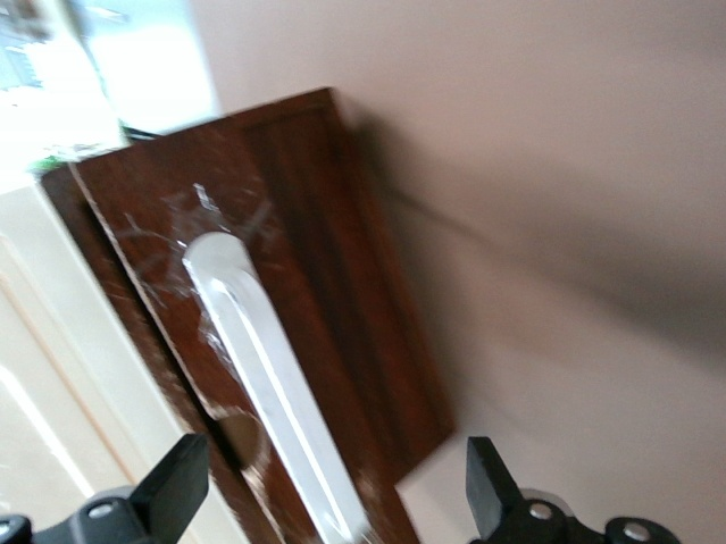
Tell me the distance from the viewpoint to pixel (484, 265).
About 301 millimetres.
What depth does the camera see the long white bar handle at pixel (266, 375) at?
The long white bar handle at pixel (266, 375) sits about 252 millimetres away.
Estimate depth: pixel (430, 390).
It's roughly 417 millimetres from the lens.
Pixel (622, 101) nearer to the lens than pixel (115, 192)?
Yes.
From the camera's point of view, is pixel (706, 443) or pixel (356, 143) farther away?
Pixel (356, 143) sits farther back.
Work out how far pixel (585, 449) is from the camera's viewpoint.
303 millimetres from the camera.
Compute the norm of the vector from the long white bar handle at pixel (266, 375) to pixel (585, 449).
roughly 227 millimetres
How far is pixel (622, 101) away from pixel (484, 265)?
Somewhere around 137 millimetres.
